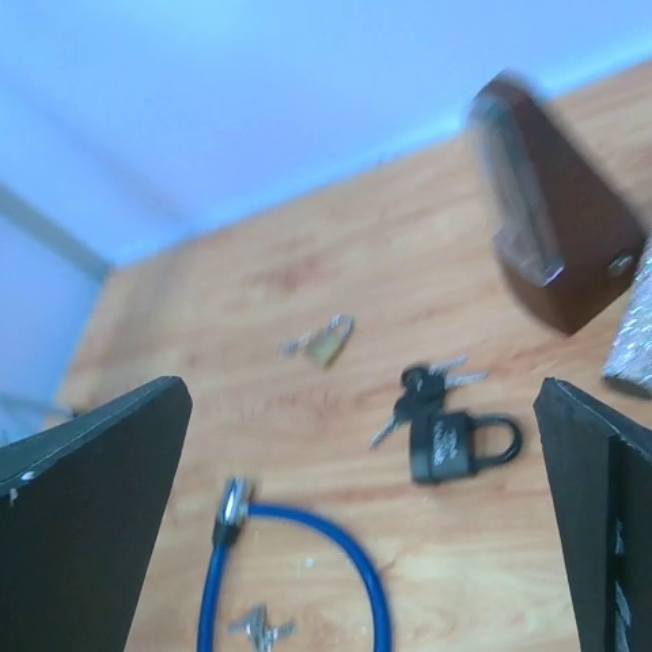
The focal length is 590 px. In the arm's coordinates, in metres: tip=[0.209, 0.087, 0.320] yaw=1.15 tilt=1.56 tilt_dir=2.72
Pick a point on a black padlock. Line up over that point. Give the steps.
Black padlock: at (444, 461)
Going straight down, the gripper lands at: (625, 623)
Error right in the picture ≈ -0.099 m
Error up in the picture ≈ 0.121 m
Picture right, in the arm's axes = (cos(yaw), sin(yaw)) = (cos(1.15), sin(1.15)) = (0.408, 0.913)
Picture up, in the arm's axes = (-sin(yaw), cos(yaw)) = (-0.913, 0.408)
Move = error right × picture right + error up × picture up = -0.099 × (0.408, 0.913) + 0.121 × (-0.913, 0.408) = (-0.151, -0.041) m
Goal = tip + move = (0.209, 0.087) + (-0.151, -0.041) = (0.058, 0.046) m
Distance to move = √((-0.151)² + (-0.041)²) = 0.156 m
Lined up to begin with (within 0.02 m)? 0.156 ≥ 0.02, so no
